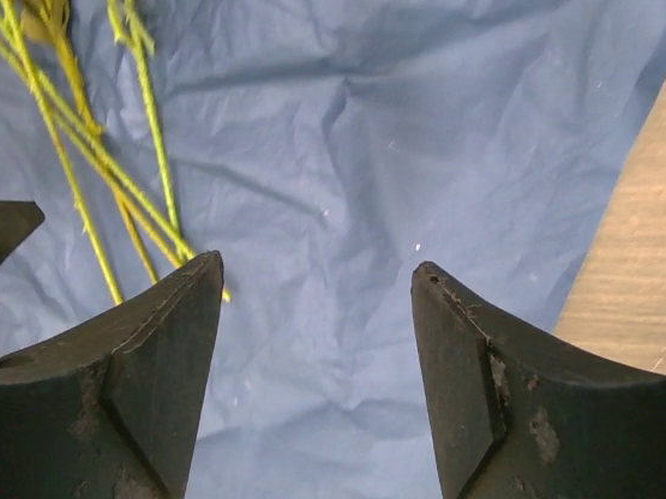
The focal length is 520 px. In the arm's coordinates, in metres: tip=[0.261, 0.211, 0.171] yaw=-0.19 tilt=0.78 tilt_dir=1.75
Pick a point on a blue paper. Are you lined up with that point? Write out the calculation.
Blue paper: pixel (412, 70)
Going straight down, the gripper lands at: (414, 200)
Offset right in the picture ≈ 0.000 m
Offset up in the picture ≈ 0.071 m
Picture right, in the arm's axes = (cos(yaw), sin(yaw)) = (cos(-0.19), sin(-0.19)) = (0.982, -0.189)
Picture up, in the arm's axes = (-sin(yaw), cos(yaw)) = (0.189, 0.982)
Move = offset right · picture right + offset up · picture up = 0.000 · (0.982, -0.189) + 0.071 · (0.189, 0.982) = (0.013, 0.070) m
New position = tip + move = (0.261, 0.211) + (0.013, 0.070) = (0.274, 0.281) m
Length of the move = √(0.013² + 0.070²) = 0.071 m
Lined up (within 0.02 m)? 0.071 ≥ 0.02, so no
